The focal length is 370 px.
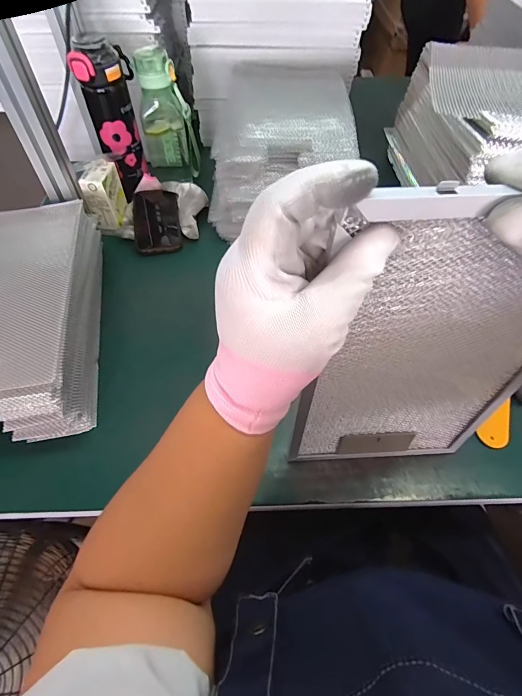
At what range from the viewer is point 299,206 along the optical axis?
0.505ft

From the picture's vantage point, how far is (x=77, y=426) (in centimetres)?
44.3

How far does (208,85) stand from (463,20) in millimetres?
1253

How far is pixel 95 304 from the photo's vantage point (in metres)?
0.558

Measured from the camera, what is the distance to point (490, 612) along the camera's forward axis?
237 millimetres

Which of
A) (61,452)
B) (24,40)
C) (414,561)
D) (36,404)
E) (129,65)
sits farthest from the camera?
(24,40)

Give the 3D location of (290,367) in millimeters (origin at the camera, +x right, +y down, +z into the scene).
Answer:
(15, 10, 188)

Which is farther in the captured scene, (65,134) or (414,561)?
(65,134)

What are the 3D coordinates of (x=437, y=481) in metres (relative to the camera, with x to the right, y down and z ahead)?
(0.208, 0.157, 0.433)

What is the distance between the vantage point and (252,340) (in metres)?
0.183

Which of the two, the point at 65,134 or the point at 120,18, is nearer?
the point at 120,18

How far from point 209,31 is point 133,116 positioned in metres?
0.246

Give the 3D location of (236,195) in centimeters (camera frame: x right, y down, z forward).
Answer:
(-4.0, -24.6, 59.4)

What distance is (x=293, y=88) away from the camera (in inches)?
25.78

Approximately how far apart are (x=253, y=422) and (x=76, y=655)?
149mm

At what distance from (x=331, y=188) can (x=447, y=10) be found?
6.102 feet

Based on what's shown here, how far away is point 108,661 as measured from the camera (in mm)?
185

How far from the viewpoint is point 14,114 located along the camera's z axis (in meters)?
0.492

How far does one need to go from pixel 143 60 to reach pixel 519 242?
0.677 meters

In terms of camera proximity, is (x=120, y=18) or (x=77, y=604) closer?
(x=77, y=604)

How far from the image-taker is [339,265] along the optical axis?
0.181 meters

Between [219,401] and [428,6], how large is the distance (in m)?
1.956

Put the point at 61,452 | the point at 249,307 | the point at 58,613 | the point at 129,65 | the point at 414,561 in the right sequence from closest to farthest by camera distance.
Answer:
the point at 249,307 → the point at 58,613 → the point at 414,561 → the point at 61,452 → the point at 129,65
